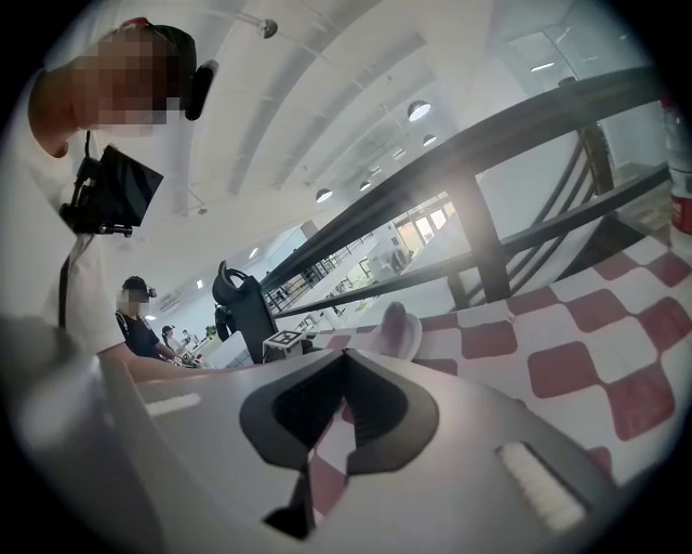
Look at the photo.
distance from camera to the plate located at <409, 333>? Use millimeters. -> 322 millimeters
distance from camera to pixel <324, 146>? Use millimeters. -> 4009 millimeters
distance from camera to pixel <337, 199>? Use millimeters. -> 6047 millimeters
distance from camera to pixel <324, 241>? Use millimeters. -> 472 millimeters
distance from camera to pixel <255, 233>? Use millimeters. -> 4007 millimeters
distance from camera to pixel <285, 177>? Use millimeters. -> 4532 millimeters
